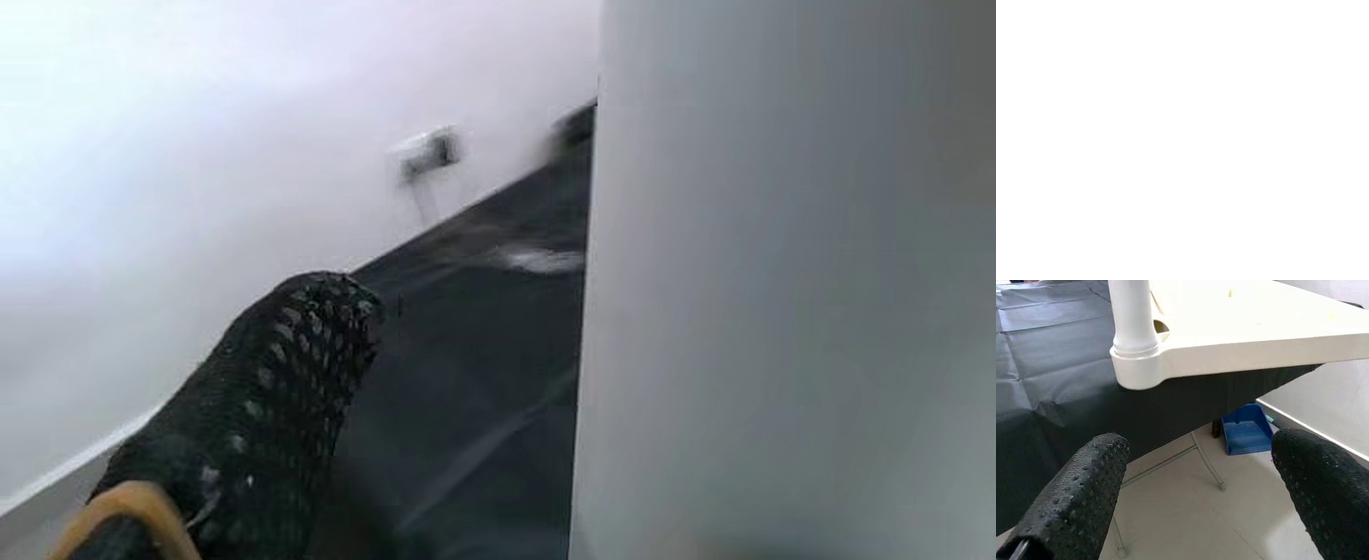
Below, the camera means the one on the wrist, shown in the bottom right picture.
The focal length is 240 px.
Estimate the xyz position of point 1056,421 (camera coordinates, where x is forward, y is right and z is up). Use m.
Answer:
(0.262, -0.142, -0.008)

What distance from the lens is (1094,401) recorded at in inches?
10.96

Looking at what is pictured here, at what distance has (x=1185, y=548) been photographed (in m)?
0.797

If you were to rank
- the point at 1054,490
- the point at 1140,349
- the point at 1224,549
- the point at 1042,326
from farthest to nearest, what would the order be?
the point at 1224,549, the point at 1042,326, the point at 1140,349, the point at 1054,490

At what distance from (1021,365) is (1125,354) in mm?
189

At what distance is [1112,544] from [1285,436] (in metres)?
0.878

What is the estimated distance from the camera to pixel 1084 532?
2.45 inches

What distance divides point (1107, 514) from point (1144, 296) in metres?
0.205

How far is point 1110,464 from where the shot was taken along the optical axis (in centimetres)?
8.1

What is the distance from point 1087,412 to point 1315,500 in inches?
10.14

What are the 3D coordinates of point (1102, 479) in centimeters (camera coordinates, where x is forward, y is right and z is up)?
(7.4, -2.5, -2.0)

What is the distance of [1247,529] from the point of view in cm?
84.4

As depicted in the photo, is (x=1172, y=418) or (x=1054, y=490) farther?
(x=1172, y=418)

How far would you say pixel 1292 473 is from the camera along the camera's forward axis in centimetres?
8.4

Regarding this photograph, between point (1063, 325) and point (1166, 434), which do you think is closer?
point (1166, 434)

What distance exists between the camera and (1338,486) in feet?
0.212

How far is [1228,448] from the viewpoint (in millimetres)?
1050

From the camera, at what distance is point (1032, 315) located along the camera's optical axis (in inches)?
20.69

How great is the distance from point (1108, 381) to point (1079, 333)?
205 mm

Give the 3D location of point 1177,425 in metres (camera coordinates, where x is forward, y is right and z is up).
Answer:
(0.355, -0.008, -0.015)

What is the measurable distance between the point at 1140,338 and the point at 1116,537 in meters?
0.785

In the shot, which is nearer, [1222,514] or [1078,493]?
[1078,493]

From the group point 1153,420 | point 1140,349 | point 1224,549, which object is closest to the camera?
point 1140,349
